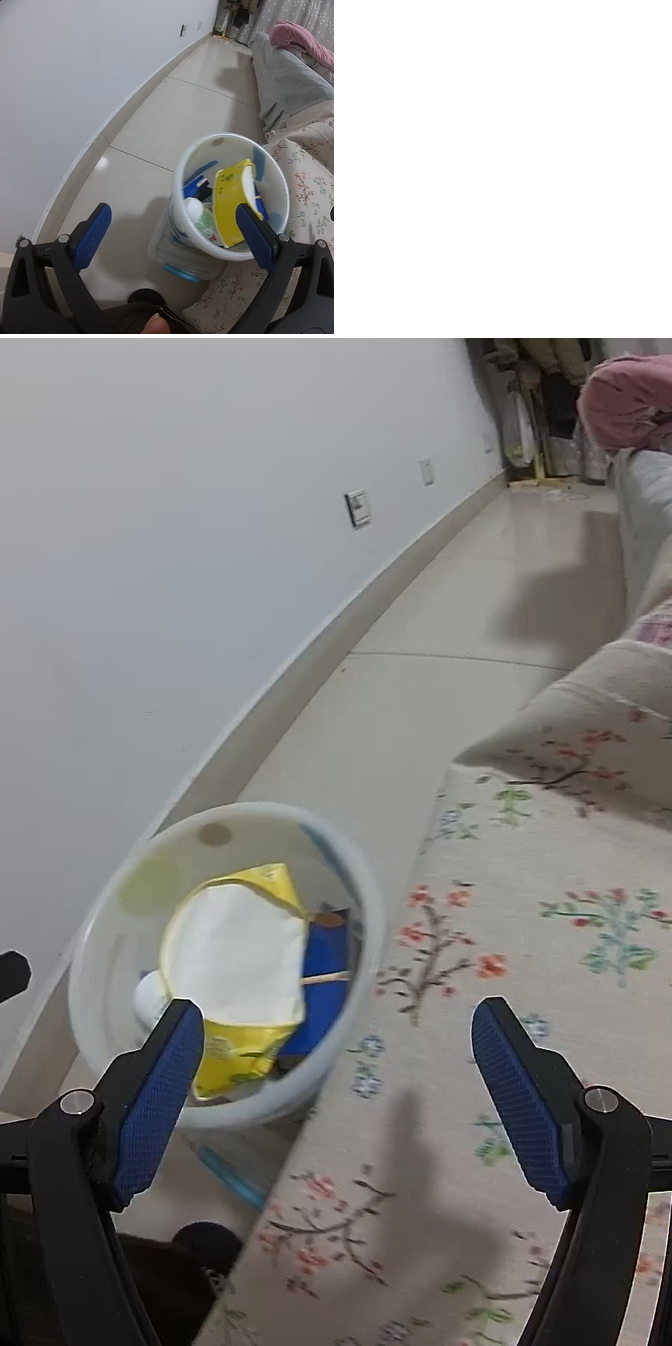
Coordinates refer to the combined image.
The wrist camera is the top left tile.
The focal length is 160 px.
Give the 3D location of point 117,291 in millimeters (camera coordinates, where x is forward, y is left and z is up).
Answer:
(335, 146, -360)

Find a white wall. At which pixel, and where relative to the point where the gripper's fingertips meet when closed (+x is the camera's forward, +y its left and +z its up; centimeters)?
(50,90), offset (11.0, 25.6, 19.1)

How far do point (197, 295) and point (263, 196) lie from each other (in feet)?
1.165

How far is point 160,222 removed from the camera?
0.337 meters

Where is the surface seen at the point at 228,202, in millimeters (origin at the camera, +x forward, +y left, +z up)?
(185, -77, -45)

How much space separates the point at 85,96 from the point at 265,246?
1.513 ft

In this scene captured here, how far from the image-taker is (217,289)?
0.259 m

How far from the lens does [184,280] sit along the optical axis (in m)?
0.370

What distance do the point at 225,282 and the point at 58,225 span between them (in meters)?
0.482

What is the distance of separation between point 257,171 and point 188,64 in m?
1.045

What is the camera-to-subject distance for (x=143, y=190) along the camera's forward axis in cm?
49.7

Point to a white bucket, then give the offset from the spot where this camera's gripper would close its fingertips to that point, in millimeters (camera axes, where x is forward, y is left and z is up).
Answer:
(279, 179), offset (78, -177, 8)

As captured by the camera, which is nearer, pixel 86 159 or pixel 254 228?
pixel 254 228

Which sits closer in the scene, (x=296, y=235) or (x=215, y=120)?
(x=296, y=235)

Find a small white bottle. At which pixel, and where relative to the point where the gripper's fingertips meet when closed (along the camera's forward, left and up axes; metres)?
(194, 208), offset (0.078, -0.032, -0.026)

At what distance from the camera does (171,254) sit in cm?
30.3

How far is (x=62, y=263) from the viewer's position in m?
0.048

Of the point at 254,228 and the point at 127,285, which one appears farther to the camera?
the point at 127,285

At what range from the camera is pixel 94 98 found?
0.398 meters

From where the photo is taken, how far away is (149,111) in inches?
26.44

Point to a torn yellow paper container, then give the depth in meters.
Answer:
[228, 205], 0.185 meters

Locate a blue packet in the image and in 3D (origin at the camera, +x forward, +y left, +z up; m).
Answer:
(192,186), at (0.277, -0.045, -0.034)
